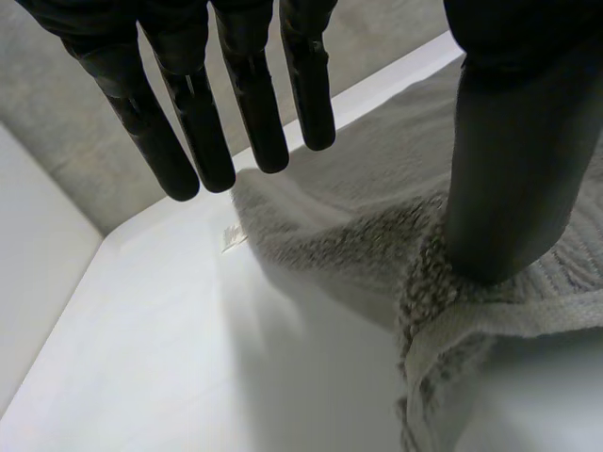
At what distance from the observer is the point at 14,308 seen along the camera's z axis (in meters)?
0.398

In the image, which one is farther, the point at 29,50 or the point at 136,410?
the point at 29,50

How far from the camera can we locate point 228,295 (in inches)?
11.32

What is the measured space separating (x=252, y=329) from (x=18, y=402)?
0.819ft

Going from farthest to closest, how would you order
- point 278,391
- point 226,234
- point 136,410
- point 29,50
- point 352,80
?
point 352,80, point 29,50, point 226,234, point 136,410, point 278,391

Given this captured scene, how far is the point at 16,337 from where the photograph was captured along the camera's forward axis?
0.377 m

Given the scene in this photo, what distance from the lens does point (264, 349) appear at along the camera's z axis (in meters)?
0.218

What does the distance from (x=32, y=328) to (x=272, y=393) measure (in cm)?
35.2

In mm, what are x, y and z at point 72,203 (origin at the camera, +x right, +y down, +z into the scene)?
(-400, -44, 638)

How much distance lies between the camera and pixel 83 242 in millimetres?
598

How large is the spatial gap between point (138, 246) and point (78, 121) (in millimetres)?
268

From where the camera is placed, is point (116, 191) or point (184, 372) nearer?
point (184, 372)

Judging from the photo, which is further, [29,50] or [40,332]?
[29,50]

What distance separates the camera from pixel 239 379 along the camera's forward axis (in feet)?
0.688

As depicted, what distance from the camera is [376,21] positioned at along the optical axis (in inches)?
26.54

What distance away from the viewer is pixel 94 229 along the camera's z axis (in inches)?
25.85

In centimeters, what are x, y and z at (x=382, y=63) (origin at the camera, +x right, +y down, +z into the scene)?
(15.2, -31.7, 70.4)

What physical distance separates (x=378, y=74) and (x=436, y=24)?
16.1 centimetres

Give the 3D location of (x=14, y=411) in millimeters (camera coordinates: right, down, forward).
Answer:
(-246, 157, 314)

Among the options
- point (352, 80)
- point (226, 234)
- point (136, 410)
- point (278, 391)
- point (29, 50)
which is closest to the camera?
point (278, 391)

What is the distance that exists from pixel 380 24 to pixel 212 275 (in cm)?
59.0

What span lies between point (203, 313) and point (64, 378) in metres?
0.146

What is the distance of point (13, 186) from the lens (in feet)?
1.698
